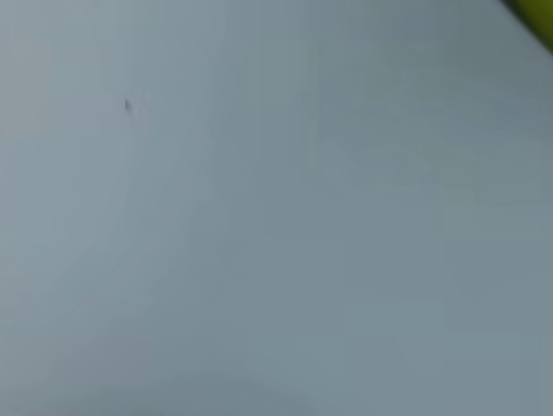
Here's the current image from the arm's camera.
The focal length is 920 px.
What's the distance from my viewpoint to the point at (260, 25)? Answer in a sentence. Along the camera's viewing axis, the point at (260, 25) is 21.3 cm out.
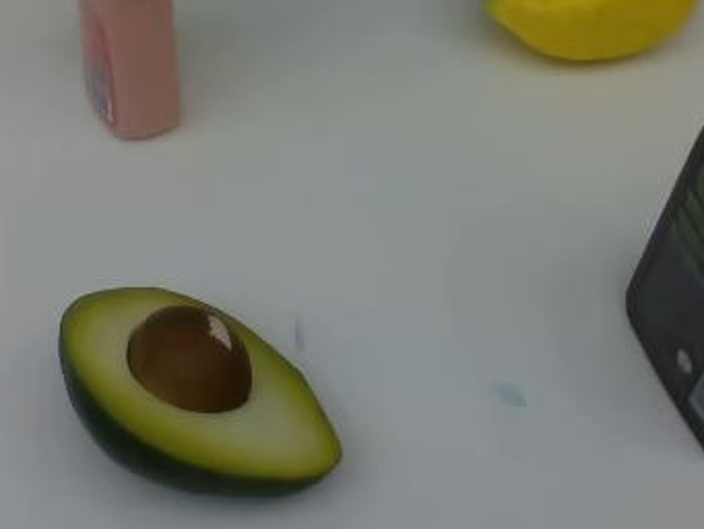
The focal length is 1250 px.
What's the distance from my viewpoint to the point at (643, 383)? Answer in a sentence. Along the camera's viewing axis, the point at (643, 383) is 43.0 cm out.
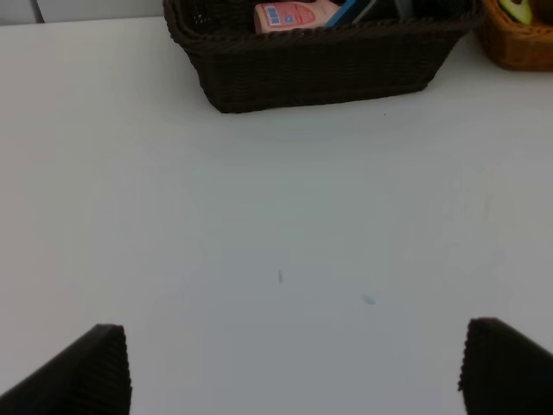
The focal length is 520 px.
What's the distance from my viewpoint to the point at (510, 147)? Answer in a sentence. Along the camera's viewing axis, the point at (510, 147) is 53.3 cm out.
